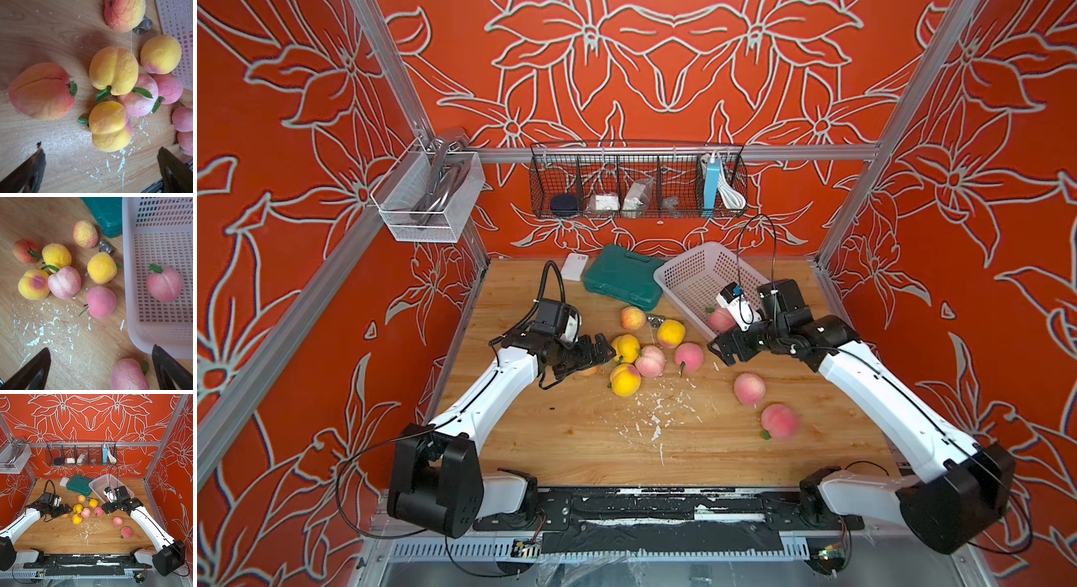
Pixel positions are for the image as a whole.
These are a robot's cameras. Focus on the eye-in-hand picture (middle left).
Prompt: Is the pink peach at (x=129, y=374) leftward or rightward of the gripper?
Response: Right.

Prompt: What depth does the camera see the pink peach at (x=129, y=374) at?
Response: 0.208 m.

Prompt: How big a vertical shift, in the tool frame, aims the gripper at the pink peach at (x=129, y=374)?
Response: Down 0.137 m.

